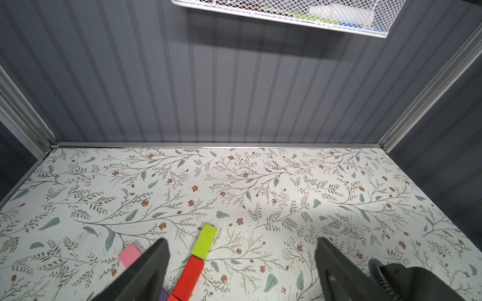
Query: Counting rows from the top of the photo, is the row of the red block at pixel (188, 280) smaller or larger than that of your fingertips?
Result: larger
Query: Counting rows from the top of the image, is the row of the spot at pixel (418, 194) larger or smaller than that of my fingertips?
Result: smaller
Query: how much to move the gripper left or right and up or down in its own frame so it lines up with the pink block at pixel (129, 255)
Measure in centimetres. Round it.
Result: 21 to the left; 22 down
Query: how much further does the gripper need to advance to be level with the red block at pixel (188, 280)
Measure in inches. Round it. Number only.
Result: 4
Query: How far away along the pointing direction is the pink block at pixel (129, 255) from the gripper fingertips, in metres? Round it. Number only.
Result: 0.13
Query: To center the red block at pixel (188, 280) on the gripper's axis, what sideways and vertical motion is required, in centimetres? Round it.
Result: 9 to the left; 24 down
